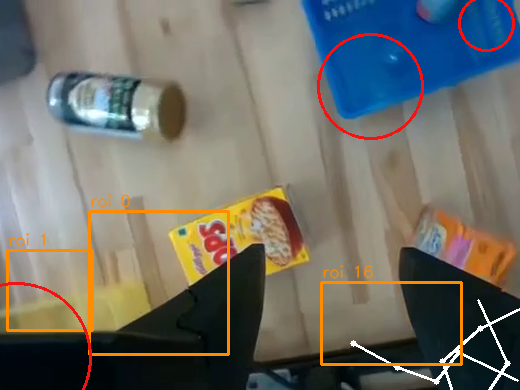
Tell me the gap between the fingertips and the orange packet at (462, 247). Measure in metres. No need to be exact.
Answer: roughly 0.15 meters
